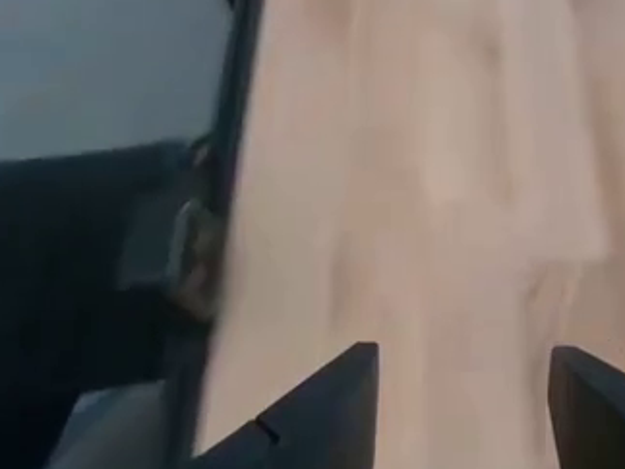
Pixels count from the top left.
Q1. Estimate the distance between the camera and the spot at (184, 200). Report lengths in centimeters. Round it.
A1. 30 centimeters.

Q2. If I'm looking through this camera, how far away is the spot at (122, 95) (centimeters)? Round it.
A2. 157 centimeters.

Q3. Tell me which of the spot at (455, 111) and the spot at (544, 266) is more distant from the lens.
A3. The spot at (455, 111).

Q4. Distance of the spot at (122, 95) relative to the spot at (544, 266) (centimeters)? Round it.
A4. 142 centimeters.

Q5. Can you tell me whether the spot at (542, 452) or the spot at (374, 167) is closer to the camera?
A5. The spot at (542, 452).

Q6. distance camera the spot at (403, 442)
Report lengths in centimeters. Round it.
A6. 27 centimeters.

